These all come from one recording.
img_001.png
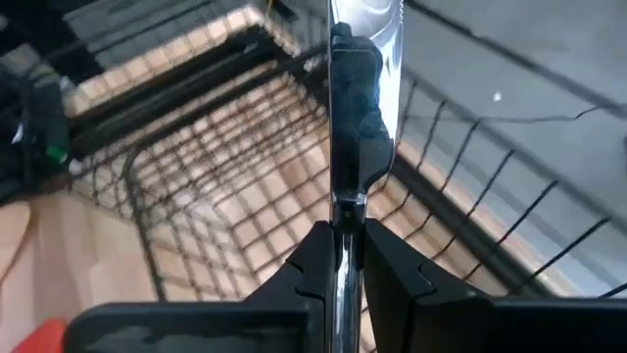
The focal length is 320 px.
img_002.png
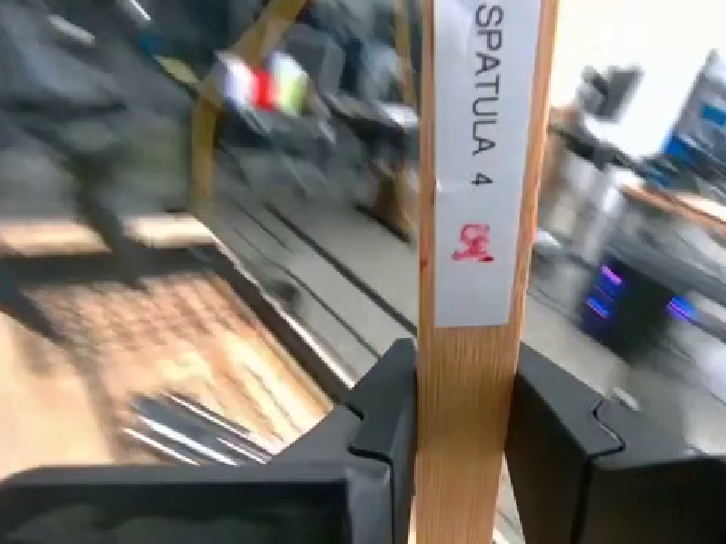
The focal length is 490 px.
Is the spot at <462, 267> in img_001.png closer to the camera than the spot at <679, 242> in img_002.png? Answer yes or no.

yes

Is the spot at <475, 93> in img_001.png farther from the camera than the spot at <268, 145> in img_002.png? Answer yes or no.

no

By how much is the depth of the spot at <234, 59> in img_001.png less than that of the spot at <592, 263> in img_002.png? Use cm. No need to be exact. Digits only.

258

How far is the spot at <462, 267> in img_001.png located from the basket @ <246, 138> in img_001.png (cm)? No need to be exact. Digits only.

28

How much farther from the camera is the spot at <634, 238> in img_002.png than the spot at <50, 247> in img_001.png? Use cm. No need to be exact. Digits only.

273

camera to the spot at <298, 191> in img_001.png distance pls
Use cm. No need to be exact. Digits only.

34

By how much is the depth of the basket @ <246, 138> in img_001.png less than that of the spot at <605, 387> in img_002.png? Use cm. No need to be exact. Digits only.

195

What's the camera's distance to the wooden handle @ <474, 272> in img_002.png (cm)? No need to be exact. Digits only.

7

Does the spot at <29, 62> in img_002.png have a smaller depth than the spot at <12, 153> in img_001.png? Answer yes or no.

yes

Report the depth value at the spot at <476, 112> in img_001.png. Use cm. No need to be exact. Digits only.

146

